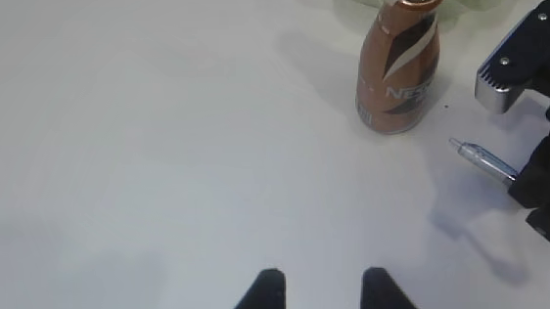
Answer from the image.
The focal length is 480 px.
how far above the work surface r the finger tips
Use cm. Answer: The fingertips are 23.4 cm off the work surface.
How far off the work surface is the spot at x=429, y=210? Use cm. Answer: Measured up from the work surface, the spot at x=429, y=210 is at 0.0 cm.
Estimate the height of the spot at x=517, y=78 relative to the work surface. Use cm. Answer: Measured up from the work surface, the spot at x=517, y=78 is at 15.3 cm.
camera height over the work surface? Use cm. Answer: The lens's height over the work surface is 35.6 cm.
